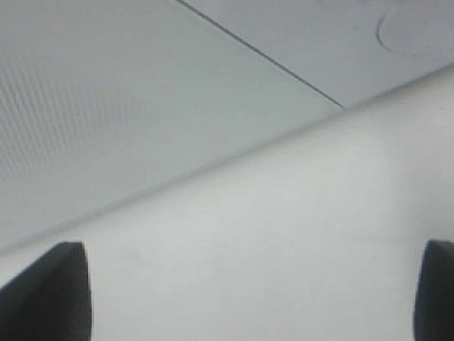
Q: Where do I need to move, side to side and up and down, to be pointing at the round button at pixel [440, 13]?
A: 5.5 centimetres to the right, then 4.1 centimetres up
